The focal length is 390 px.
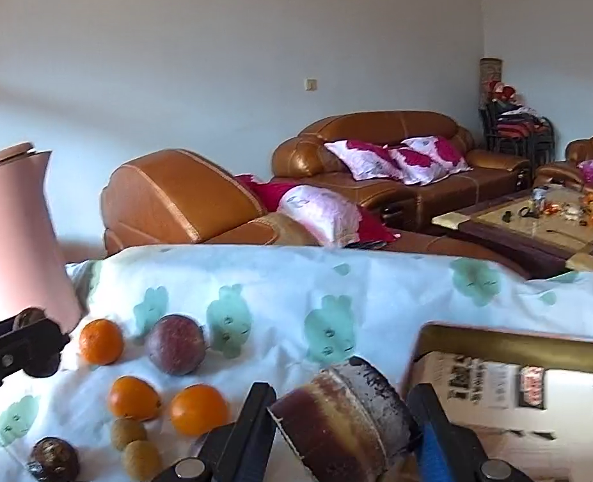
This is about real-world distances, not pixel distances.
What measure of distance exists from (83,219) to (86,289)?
6.463 feet

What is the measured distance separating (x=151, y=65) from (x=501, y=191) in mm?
2709

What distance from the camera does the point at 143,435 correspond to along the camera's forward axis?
225 millimetres

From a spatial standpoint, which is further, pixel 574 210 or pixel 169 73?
pixel 169 73

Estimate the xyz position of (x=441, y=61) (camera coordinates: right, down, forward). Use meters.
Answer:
(1.415, -1.882, 3.538)

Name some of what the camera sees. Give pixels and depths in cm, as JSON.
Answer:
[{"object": "layered cake roll", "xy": [341, 436], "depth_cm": 9.2}]

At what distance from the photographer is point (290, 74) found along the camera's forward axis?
8.824ft

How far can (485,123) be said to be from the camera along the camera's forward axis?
3712 mm

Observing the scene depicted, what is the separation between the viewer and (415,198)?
225.2cm

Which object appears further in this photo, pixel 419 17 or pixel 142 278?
pixel 419 17

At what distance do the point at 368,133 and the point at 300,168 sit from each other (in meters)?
0.671

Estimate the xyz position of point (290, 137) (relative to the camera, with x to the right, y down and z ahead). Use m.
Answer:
(-0.052, -0.759, 2.813)

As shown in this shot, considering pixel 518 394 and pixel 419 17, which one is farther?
pixel 419 17

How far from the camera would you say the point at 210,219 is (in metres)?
1.186

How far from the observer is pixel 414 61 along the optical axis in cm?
333.2

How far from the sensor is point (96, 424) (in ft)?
0.805

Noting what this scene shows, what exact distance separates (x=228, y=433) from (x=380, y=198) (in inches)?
81.79

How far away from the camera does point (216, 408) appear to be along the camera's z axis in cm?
23.2
